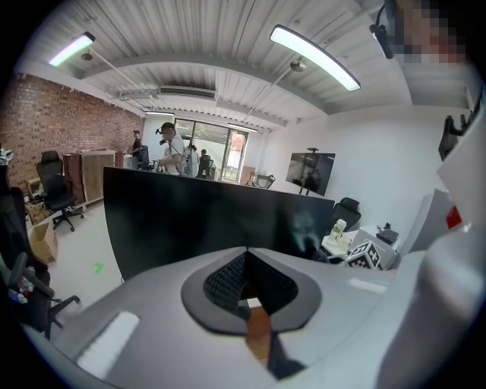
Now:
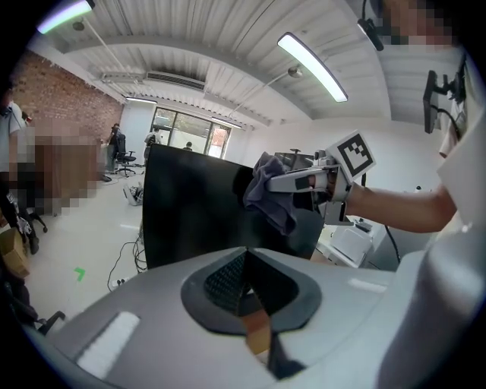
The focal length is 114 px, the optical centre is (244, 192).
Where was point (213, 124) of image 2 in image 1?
[230, 130]
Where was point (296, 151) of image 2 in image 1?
[314, 150]
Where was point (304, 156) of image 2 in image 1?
[326, 154]
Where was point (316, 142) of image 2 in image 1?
[335, 139]
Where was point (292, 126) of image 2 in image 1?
[309, 124]
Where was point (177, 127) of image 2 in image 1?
[197, 135]
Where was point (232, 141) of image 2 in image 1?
[250, 145]
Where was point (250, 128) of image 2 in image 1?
[268, 131]
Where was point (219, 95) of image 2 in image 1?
[232, 101]
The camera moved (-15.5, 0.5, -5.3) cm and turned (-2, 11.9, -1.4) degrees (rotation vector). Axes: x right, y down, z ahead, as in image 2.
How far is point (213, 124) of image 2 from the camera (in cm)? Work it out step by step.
Same point in image 1: (230, 130)
Lens distortion: too large to triangulate
Depth ≈ 456.1 cm
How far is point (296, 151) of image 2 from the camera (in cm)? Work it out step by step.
Same point in image 1: (314, 150)
Lens distortion: too large to triangulate
Depth ≈ 227.2 cm
